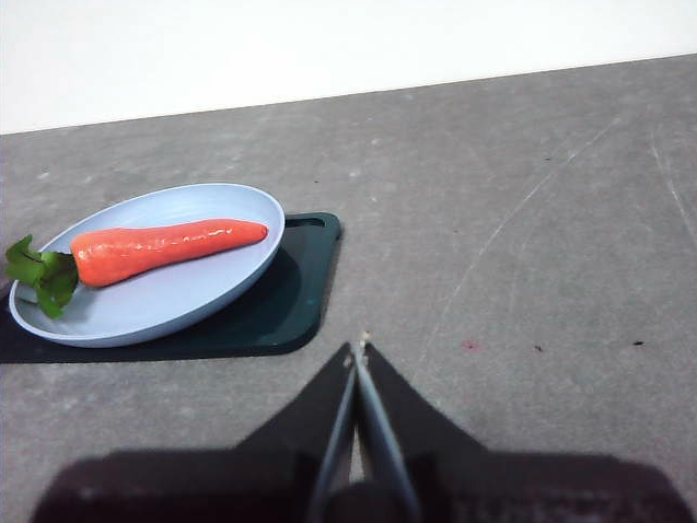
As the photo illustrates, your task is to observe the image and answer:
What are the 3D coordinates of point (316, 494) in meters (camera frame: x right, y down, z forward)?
(-0.005, 0.035, 0.074)

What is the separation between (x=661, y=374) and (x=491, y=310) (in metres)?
0.093

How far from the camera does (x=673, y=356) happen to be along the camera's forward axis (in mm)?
253

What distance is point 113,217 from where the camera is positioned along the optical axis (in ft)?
1.381

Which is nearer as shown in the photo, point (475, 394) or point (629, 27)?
point (475, 394)

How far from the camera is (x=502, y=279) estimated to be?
12.73 inches

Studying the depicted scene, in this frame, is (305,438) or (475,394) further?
(475,394)

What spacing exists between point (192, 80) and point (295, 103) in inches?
6.13

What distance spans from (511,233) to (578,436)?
6.73 inches

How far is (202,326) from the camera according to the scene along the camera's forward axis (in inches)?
12.69

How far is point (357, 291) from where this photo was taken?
338 mm

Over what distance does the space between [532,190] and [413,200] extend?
0.099 m

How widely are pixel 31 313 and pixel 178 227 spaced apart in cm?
11.1

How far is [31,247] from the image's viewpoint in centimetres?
46.5

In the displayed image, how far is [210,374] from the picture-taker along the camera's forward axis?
0.296m

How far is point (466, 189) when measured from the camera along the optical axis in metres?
0.429

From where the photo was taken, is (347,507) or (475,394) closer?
(347,507)

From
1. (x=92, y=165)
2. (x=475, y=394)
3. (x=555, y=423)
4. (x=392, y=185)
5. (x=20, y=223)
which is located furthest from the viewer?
(x=92, y=165)

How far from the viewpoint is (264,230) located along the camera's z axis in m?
0.388

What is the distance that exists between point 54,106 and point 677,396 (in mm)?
863

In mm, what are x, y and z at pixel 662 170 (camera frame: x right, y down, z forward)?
(258, -75, 403)

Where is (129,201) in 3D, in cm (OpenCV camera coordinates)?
(-18.9, -5.2, 43.2)

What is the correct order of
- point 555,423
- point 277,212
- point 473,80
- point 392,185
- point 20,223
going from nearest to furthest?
1. point 555,423
2. point 277,212
3. point 392,185
4. point 20,223
5. point 473,80
